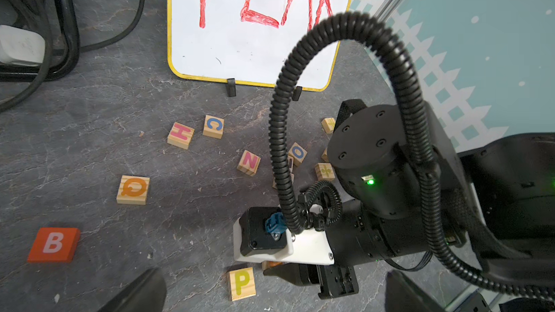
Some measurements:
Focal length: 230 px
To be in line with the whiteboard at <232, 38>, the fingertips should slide 67mm to the left.
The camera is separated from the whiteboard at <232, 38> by 387mm.
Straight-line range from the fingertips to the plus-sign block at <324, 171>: 341mm.
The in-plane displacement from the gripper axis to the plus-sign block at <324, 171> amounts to 98mm to the right and 128mm down.
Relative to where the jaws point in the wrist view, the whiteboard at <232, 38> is 78mm up.
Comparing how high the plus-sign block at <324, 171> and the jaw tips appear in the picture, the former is higher.
